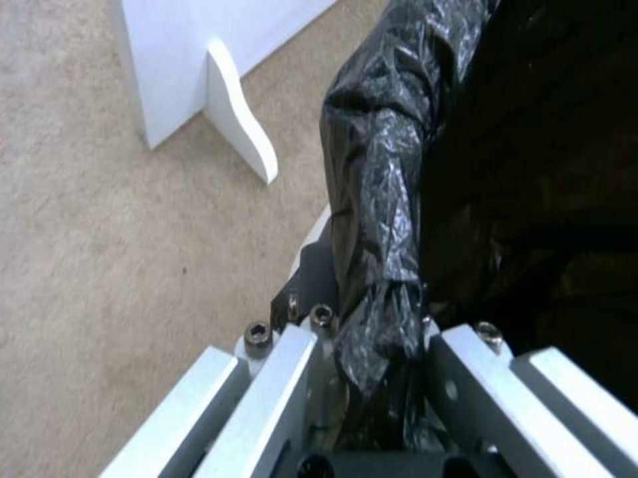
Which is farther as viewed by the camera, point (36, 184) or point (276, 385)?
point (36, 184)

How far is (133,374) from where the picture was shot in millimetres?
375

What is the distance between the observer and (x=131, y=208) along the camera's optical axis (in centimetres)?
43.7

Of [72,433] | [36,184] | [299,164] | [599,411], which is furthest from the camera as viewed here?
[299,164]

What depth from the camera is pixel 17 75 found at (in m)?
0.451

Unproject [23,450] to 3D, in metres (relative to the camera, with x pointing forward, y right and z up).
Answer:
(0.325, -0.298, -0.161)

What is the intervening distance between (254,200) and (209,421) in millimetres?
436

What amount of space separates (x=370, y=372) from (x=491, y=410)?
0.027 meters

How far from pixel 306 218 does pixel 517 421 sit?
0.455 m

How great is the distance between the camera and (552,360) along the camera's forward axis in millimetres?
75

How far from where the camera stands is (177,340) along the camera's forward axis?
0.400 metres

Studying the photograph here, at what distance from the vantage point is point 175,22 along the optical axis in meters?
0.364

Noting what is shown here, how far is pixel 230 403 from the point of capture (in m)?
0.079

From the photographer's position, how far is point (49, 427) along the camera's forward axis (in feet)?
1.105

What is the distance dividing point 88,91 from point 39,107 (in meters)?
0.060

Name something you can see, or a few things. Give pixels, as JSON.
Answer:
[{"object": "black bag", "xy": [379, 199]}]

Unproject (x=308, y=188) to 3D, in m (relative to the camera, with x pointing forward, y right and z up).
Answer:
(0.530, -0.018, 0.060)

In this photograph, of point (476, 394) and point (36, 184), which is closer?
point (476, 394)
